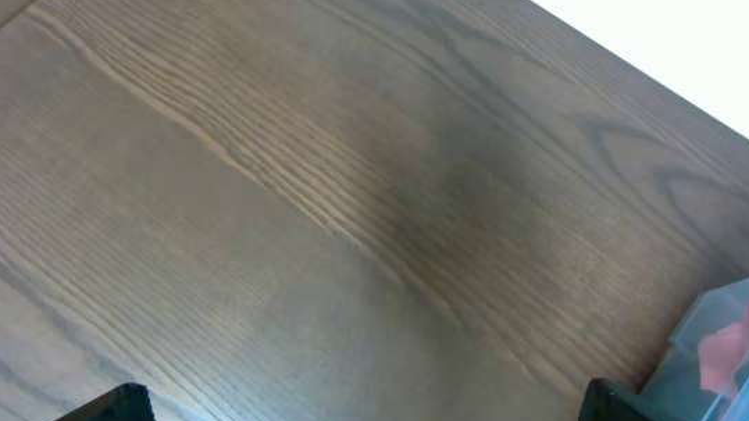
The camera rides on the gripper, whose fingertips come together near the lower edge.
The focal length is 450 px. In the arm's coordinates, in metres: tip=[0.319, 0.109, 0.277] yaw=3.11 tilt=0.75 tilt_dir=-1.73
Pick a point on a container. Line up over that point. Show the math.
Container: at (745, 368)
Spot straight below the gripper: (313, 383)
Gap right in the image ≈ 0.267 m
Gap up in the image ≈ 0.011 m
Image right, in the arm's axes = (cos(yaw), sin(yaw)) = (cos(3.11), sin(3.11)) = (-1.000, 0.032)
Image up, in the arm's axes = (-sin(yaw), cos(yaw)) = (-0.032, -1.000)
Move = gap right × image right + gap up × image up = 0.267 × (-1.000, 0.032) + 0.011 × (-0.032, -1.000) = (-0.267, -0.002) m
New position = tip + move = (0.319, 0.109) + (-0.267, -0.002) = (0.052, 0.107) m
Length of the move = √((-0.267)² + (-0.002)²) = 0.267 m
Lined up already (within 0.02 m)? 0.267 ≥ 0.02, so no
